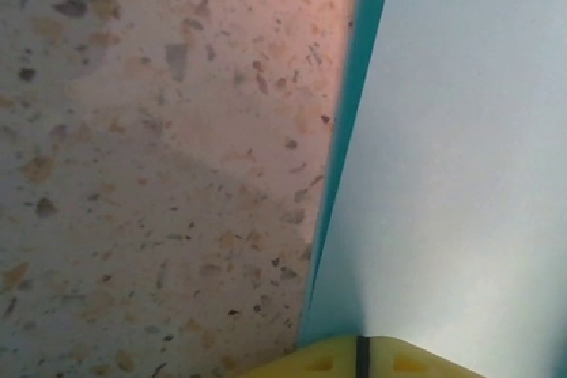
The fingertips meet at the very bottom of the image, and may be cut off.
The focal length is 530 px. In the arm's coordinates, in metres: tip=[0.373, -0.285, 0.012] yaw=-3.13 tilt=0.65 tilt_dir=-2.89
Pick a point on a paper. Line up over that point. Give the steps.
Paper: at (533, 74)
Spot straight below the gripper: (356, 356)
Offset right in the picture ≈ 0.037 m
Offset up in the picture ≈ 0.048 m
Picture right, in the arm's axes = (cos(yaw), sin(yaw)) = (cos(-3.13), sin(-3.13)) = (-1.000, -0.012)
Picture up, in the arm's axes = (-sin(yaw), cos(yaw)) = (0.012, -1.000)
Move = offset right · picture right + offset up · picture up = 0.037 · (-1.000, -0.012) + 0.048 · (0.012, -1.000) = (-0.036, -0.048) m
Target = tip + move = (0.373, -0.285) + (-0.036, -0.048) = (0.337, -0.333) m
Length of the move = √((-0.036)² + (-0.048)²) = 0.060 m
Lined up already (within 0.02 m)? 0.060 ≥ 0.02, so no
